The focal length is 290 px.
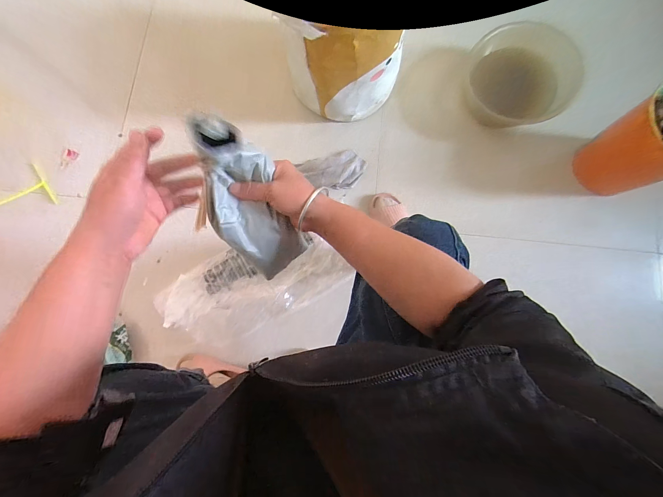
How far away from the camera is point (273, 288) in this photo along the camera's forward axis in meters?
0.777

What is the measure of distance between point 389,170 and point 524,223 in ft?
1.384

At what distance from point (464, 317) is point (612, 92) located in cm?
94.6

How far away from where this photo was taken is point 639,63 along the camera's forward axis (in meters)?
0.728

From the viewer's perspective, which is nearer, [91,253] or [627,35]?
[91,253]

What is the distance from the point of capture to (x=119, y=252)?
0.277 meters

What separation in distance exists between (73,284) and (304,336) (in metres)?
0.580

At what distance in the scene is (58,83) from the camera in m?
1.157

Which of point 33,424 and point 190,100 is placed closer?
point 33,424

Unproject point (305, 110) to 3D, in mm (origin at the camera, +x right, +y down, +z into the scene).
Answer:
(-84, -446, 936)

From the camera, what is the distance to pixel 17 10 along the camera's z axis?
1092mm

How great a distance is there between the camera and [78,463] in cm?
25.6

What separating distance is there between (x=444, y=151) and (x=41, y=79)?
5.053 feet

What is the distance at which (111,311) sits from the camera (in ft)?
0.929

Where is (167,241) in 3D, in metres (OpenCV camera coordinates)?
(-0.465, -0.020, 0.823)

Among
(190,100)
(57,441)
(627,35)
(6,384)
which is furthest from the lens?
(190,100)

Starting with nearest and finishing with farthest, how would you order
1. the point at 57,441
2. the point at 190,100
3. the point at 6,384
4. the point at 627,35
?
the point at 6,384, the point at 57,441, the point at 627,35, the point at 190,100

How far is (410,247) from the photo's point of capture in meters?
0.306

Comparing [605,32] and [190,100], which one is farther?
[190,100]

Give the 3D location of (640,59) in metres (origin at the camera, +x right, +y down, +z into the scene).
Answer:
(0.776, -0.475, 0.727)

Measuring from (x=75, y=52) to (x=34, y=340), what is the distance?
153.9 centimetres

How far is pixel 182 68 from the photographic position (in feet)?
3.254
